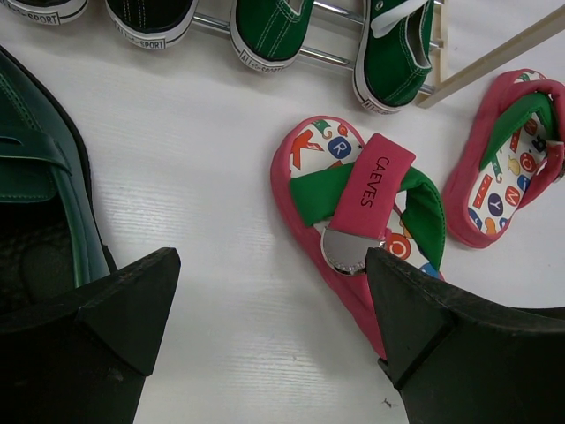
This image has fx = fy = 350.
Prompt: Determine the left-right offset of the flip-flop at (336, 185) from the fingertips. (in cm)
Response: 5.2 cm to the right

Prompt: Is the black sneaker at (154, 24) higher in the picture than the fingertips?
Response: Yes

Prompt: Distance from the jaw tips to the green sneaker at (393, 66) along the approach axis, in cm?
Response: About 21.2 cm

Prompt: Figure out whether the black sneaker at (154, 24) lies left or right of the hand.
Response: Left

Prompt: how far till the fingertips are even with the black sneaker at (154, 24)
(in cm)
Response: About 19.4 cm

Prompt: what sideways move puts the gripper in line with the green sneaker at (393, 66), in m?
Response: 0.102 m to the right

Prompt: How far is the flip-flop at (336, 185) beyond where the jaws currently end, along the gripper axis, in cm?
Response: About 13.2 cm

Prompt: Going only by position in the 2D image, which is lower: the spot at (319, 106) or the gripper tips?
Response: The gripper tips

